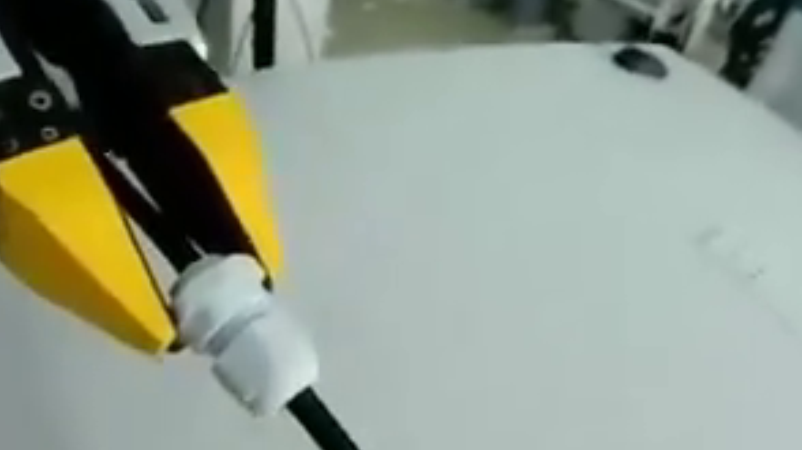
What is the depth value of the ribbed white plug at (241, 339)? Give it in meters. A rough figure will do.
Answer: 0.10 m or so.
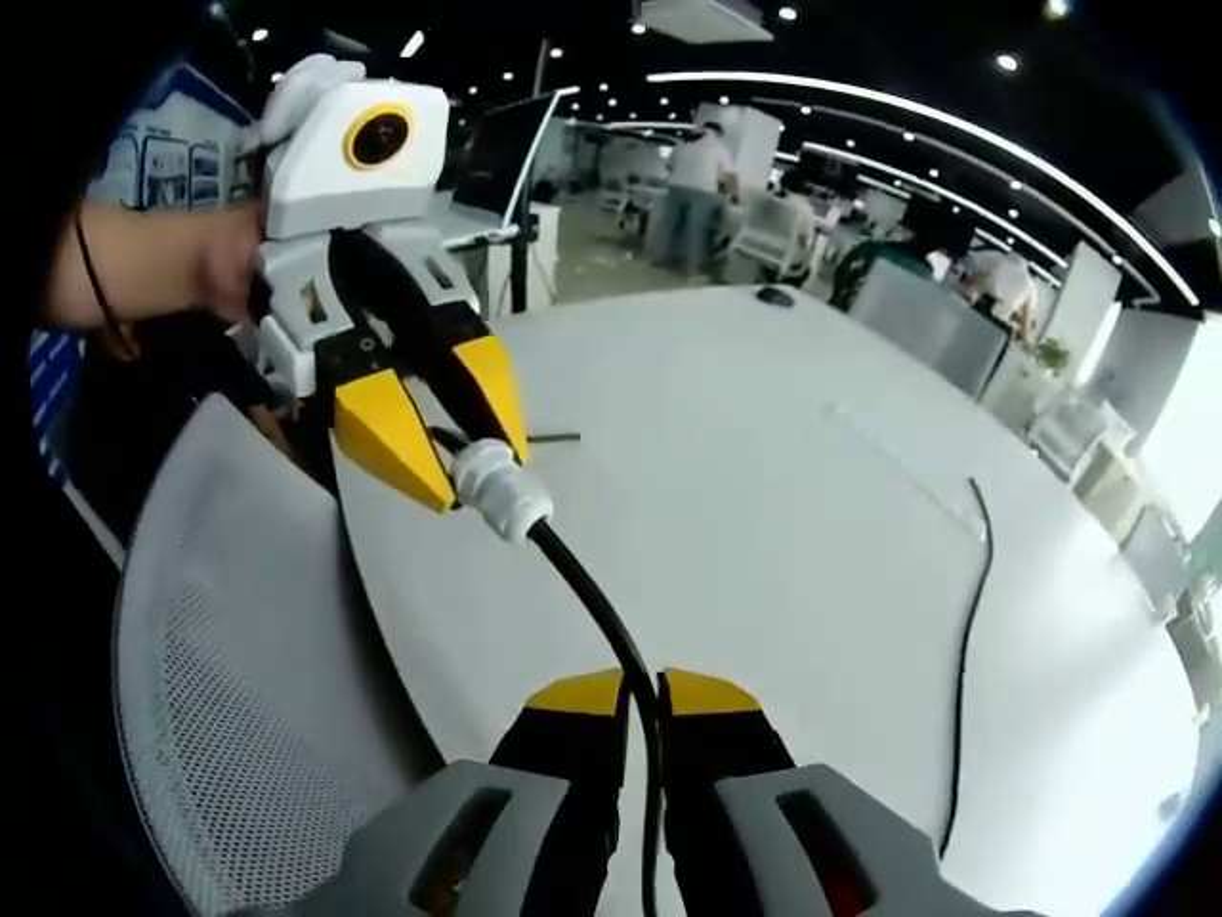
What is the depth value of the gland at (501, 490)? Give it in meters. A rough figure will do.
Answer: 0.11 m or so.
